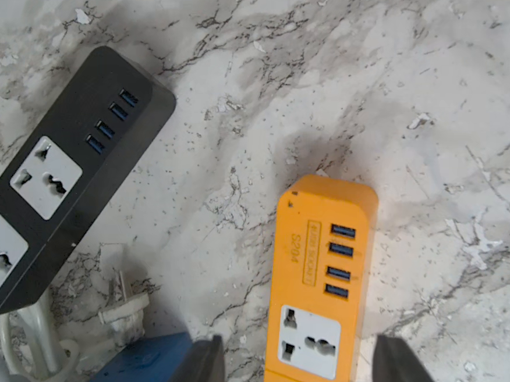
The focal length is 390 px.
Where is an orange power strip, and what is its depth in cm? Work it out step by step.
Pixel: (325, 209)
Endpoints: (269, 320), (358, 332)
Size in the image = √((358 − 269)² + (332 − 320)²) = 90 px
Physical size ≈ 4.9 cm
Distance from the camera = focal length × physical size ÷ size in the image = 390 × 4.9 ÷ 90 = 21.2 cm
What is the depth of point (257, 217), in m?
0.248
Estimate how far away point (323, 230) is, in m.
0.201
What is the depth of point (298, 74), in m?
0.224
